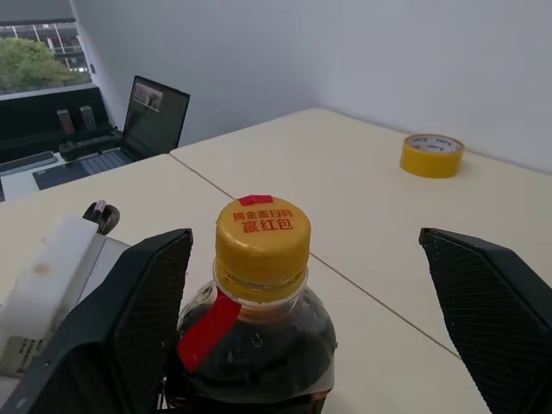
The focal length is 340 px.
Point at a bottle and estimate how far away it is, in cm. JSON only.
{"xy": [255, 344], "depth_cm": 9.3}
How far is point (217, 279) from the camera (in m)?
0.09
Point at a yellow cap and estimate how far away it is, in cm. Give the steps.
Pixel: (263, 232)
Edges: (260, 301), (264, 196)
Size in the image = √((264 − 260)² + (301 − 196)²) = 105 px
Real size ≈ 2.8 cm
Depth = focal length × real size / size in the image = 340 × 2.8 / 105 = 9.1 cm
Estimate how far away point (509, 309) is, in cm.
6.6
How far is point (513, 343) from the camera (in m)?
0.07
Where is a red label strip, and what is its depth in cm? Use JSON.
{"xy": [188, 348], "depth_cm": 9.3}
